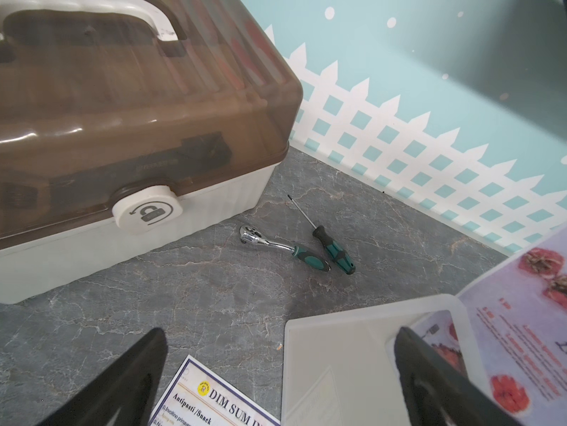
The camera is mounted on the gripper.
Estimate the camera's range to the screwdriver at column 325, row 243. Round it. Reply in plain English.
The screwdriver at column 325, row 243 appears at a camera distance of 39 centimetres.

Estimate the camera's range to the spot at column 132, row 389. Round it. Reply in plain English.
The spot at column 132, row 389 appears at a camera distance of 8 centimetres.

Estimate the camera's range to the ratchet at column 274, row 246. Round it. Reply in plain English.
The ratchet at column 274, row 246 appears at a camera distance of 37 centimetres.

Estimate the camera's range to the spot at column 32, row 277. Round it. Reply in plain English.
The spot at column 32, row 277 appears at a camera distance of 22 centimetres.

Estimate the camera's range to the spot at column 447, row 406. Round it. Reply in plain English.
The spot at column 447, row 406 appears at a camera distance of 7 centimetres.

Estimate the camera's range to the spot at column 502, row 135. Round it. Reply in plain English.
The spot at column 502, row 135 appears at a camera distance of 41 centimetres.

